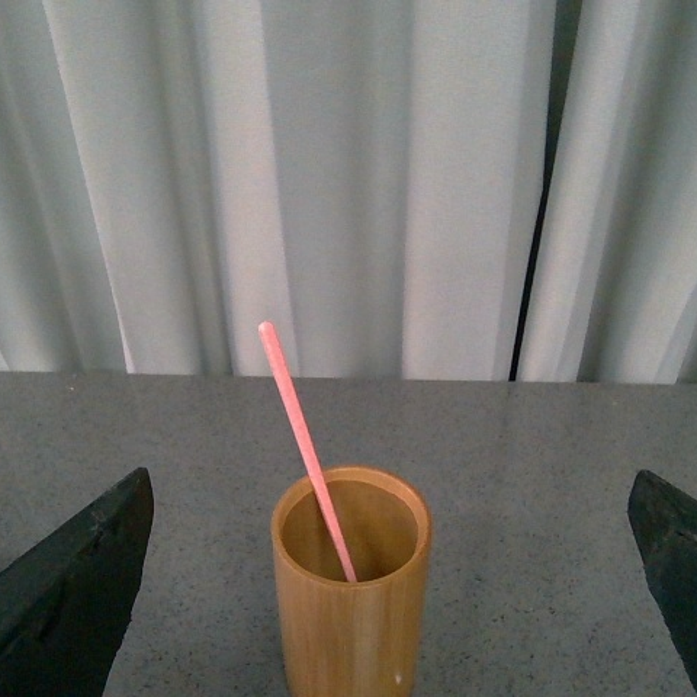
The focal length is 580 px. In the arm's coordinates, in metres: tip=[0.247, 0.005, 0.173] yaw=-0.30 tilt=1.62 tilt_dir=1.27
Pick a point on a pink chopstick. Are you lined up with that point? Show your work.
Pink chopstick: pixel (266, 330)
Spot straight below the gripper: below the image
Offset right in the image ≈ -0.045 m
Offset up in the image ≈ 0.191 m
Image right, in the arm's axes = (cos(yaw), sin(yaw)) = (cos(-0.30), sin(-0.30)) = (0.955, -0.296)
Image up, in the arm's axes = (-sin(yaw), cos(yaw)) = (0.296, 0.955)
Move = offset right × image right + offset up × image up = -0.045 × (0.955, -0.296) + 0.191 × (0.296, 0.955) = (0.014, 0.196) m
New position = tip + move = (0.247, 0.005) + (0.014, 0.196) = (0.261, 0.201) m
Length of the move = √(0.014² + 0.196²) = 0.196 m
Lined up (within 0.02 m)? 0.196 ≥ 0.02, so no
